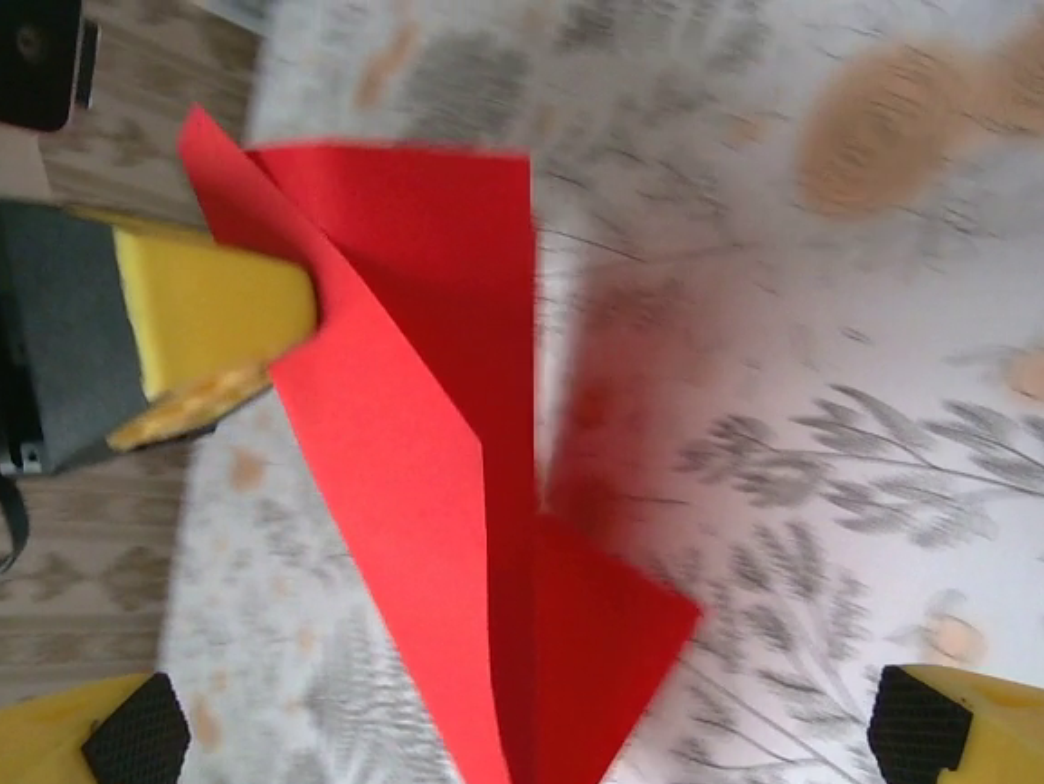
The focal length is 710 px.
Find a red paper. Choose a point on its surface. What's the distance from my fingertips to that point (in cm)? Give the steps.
Where the fingertips would meet: at (530, 703), depth ~ 9.3 cm
Red paper: at (393, 384), depth ~ 15.5 cm
Forward = object depth - fingertip depth = 15.5 - 9.3 = 6.2 cm
Right of the fingertips ~ -2.9 cm
Down from the fingertips ~ -4.6 cm
Straight-line distance = sqrt(forward**2 + right**2 + down**2) = sqrt(6.2**2 + (-2.9)**2 + (-4.6)**2) = 8.2 cm
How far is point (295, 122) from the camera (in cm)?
57.2
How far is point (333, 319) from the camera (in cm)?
15.9
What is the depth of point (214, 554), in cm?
58.5
